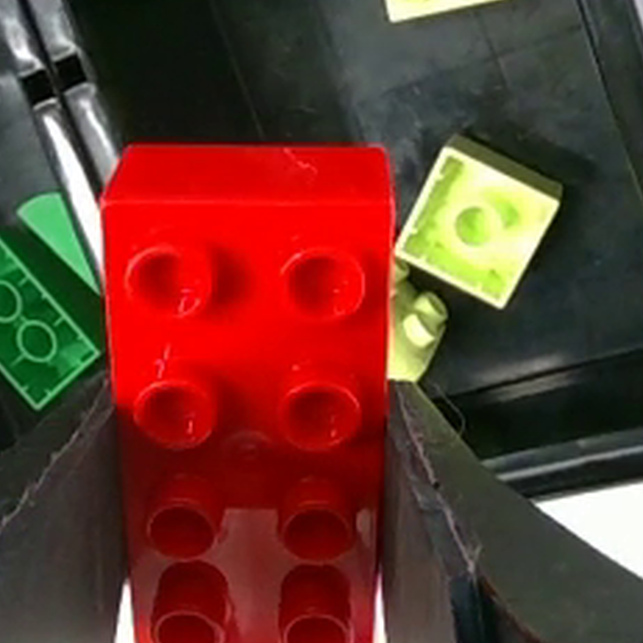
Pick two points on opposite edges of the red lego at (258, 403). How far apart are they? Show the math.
Actual span ≈ 3.3 cm
Endpoints: (114, 401), (384, 405)
Span in pixels = sqrt((384 - 114)^2 + (405 - 401)^2) = 270 px
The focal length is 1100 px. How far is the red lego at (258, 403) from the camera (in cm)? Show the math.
Depth = focal length * actual span / span in pixels = 1100 * 3.3 / 270 = 13.4 cm
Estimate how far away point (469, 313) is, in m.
0.307
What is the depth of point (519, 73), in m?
0.284
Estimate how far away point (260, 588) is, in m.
0.145
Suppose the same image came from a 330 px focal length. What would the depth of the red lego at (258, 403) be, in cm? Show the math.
Depth = focal length * actual span / span in pixels = 330 * 3.3 / 270 = 4.0 cm
